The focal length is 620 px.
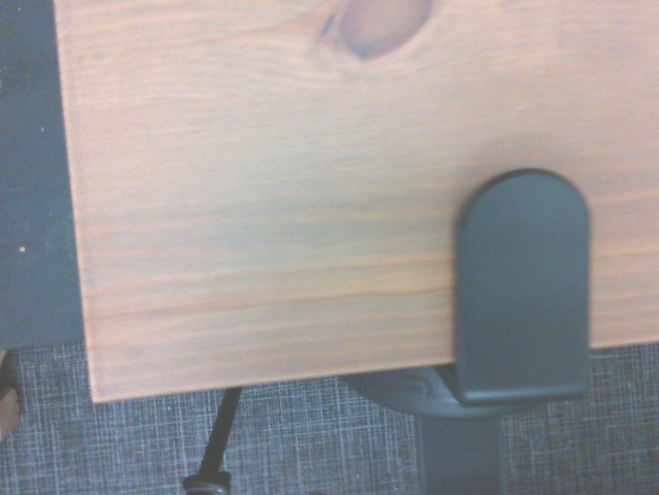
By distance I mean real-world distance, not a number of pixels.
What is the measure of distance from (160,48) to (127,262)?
62 mm

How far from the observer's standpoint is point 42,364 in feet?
3.07

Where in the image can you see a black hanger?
(524, 294)

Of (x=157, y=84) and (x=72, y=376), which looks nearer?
(x=157, y=84)

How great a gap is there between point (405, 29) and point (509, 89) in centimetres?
3.5

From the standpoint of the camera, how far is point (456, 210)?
7.25 inches

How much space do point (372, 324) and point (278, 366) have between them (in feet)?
0.10

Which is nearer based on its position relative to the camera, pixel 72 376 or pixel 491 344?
pixel 491 344

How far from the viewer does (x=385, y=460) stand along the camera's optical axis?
0.95m

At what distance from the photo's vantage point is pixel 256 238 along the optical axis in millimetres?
183

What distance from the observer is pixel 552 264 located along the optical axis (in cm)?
17.6

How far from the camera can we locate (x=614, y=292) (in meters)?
0.19

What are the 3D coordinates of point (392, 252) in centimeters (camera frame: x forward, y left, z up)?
(18.4, -1.8, -0.3)

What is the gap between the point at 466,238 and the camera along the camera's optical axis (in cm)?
17.5

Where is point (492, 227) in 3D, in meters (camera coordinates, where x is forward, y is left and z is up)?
(0.175, -0.045, 0.004)

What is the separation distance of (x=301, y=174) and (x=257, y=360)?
5.6 centimetres

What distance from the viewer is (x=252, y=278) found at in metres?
0.18

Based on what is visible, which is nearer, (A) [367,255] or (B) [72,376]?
(A) [367,255]
